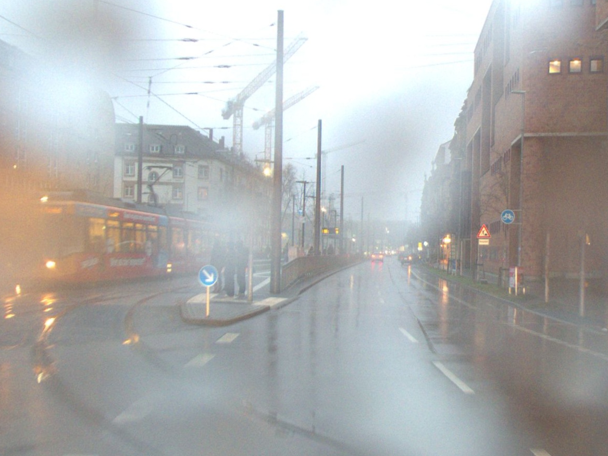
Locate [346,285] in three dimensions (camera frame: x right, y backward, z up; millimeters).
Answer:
(893, -17789, -1166)

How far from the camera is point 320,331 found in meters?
17.7

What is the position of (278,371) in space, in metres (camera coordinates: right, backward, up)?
(-0.53, -17.57, -2.86)

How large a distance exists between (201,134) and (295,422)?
6.03 m

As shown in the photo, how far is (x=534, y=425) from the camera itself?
302 inches

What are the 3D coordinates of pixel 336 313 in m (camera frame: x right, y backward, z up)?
(0.69, -17.88, -1.74)

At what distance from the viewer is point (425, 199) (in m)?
49.1

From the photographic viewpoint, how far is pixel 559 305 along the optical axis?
2994 centimetres

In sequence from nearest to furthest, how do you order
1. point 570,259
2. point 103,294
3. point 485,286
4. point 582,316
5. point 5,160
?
point 103,294 < point 582,316 < point 485,286 < point 570,259 < point 5,160

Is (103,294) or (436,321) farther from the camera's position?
(436,321)

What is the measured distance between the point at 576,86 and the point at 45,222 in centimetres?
3253

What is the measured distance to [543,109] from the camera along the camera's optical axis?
163ft

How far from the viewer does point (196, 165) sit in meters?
17.7

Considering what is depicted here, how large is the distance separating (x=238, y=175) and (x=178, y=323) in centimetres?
315

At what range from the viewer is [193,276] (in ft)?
58.2

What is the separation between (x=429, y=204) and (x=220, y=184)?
32688 mm

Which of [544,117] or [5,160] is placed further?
[5,160]

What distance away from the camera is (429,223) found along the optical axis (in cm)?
4919

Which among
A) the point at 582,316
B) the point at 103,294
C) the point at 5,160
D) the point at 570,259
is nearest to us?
the point at 103,294

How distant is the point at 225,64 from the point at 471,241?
33.4m

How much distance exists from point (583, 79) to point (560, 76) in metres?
1.34

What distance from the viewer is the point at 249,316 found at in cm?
1781

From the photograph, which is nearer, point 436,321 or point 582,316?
point 582,316
